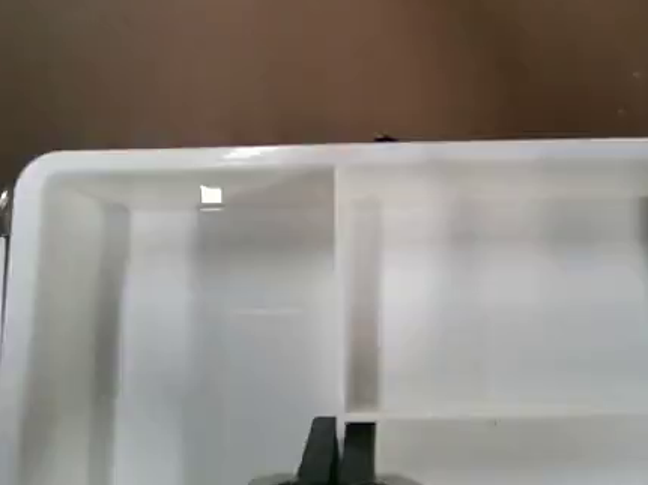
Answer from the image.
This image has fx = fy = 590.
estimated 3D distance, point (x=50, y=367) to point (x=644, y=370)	17.6 cm
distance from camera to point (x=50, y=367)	16.5 cm
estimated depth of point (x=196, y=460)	18.6 cm
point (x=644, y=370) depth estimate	17.5 cm
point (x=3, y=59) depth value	30.3 cm
